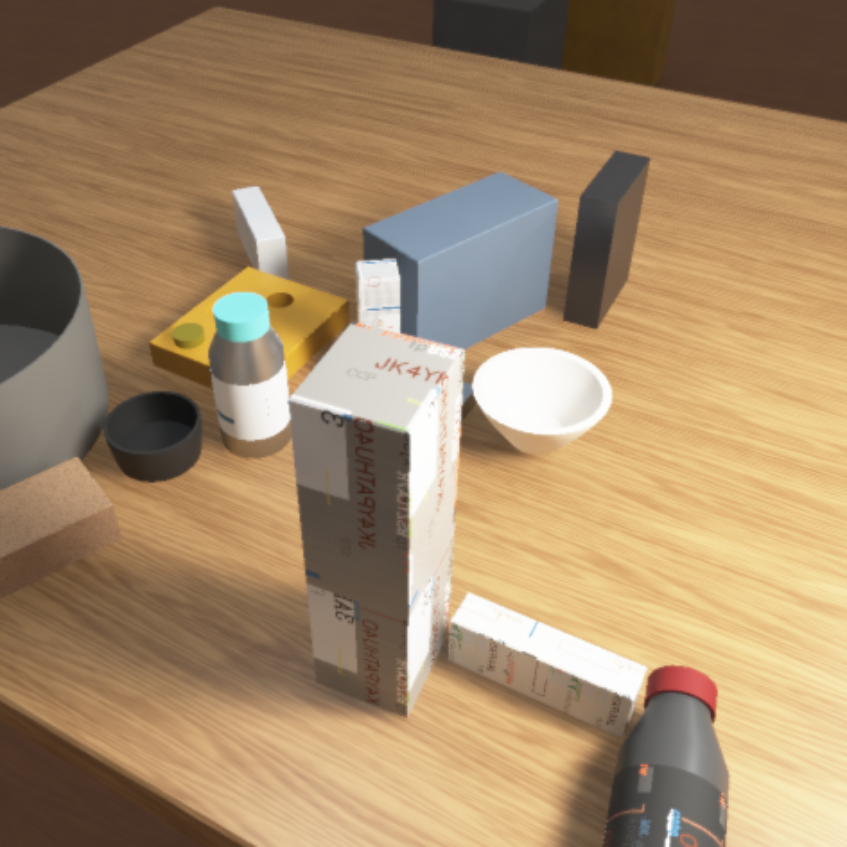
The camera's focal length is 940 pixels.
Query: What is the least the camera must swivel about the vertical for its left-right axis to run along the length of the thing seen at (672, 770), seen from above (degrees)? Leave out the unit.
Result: 73
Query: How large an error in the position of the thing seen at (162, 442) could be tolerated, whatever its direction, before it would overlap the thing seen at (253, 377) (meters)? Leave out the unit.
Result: 0.01
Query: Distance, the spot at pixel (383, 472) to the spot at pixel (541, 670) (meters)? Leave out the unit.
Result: 0.15
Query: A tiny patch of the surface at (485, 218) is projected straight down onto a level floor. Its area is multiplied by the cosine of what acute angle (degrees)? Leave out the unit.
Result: 0
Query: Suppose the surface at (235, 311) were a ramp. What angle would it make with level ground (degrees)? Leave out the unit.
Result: 0
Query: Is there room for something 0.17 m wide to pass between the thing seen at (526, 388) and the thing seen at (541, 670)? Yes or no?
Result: no
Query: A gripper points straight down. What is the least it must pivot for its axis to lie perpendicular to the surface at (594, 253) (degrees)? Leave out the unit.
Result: 90
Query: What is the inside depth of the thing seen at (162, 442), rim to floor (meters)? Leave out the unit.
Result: 0.02
